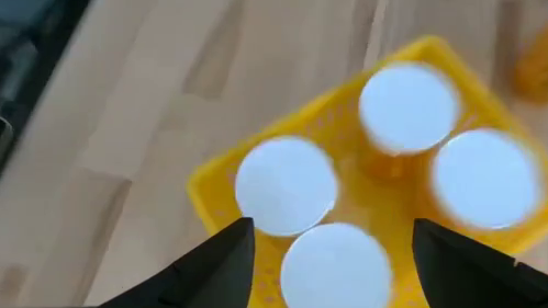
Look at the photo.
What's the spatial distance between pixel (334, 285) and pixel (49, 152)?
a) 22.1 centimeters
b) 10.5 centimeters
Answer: a
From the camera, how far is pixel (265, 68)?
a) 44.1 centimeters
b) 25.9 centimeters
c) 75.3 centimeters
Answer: b
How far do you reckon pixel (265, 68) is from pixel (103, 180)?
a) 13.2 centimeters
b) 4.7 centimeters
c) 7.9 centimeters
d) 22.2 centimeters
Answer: a
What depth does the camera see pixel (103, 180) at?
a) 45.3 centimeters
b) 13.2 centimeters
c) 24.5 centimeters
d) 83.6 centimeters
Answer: c
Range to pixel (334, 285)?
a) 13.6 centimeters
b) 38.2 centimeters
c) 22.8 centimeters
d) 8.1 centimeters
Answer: a
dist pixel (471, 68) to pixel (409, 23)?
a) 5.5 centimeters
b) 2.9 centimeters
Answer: a
